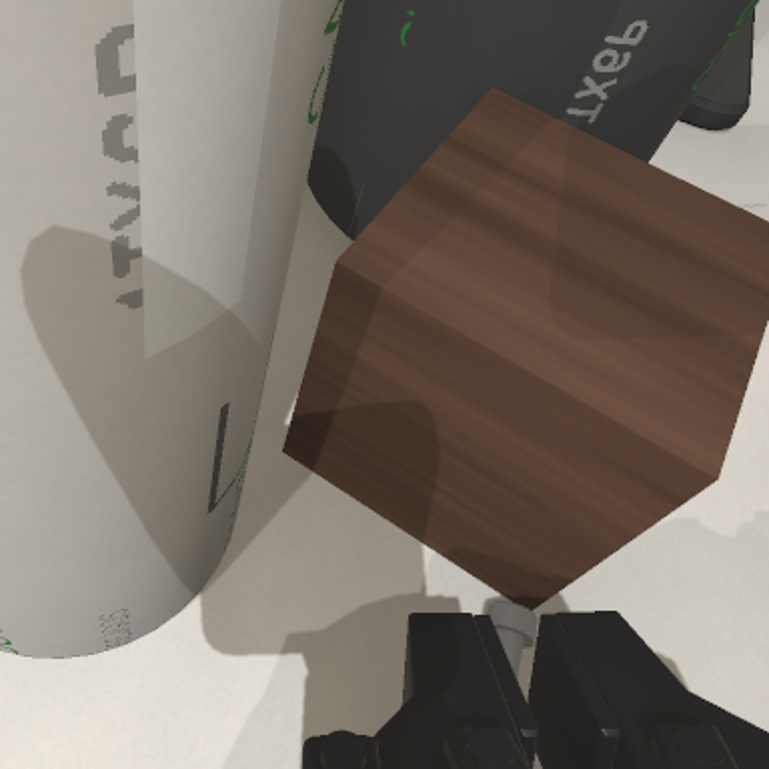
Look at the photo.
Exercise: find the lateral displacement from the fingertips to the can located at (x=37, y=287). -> 1.8 in to the left.
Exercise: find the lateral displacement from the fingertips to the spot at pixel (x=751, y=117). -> 4.4 in to the right.
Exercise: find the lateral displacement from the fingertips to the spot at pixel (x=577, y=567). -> 0.5 in to the right.
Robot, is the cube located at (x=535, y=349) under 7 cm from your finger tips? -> Yes.
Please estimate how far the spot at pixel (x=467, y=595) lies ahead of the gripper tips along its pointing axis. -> About 0.8 in.
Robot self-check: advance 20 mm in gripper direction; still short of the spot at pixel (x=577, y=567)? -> No.
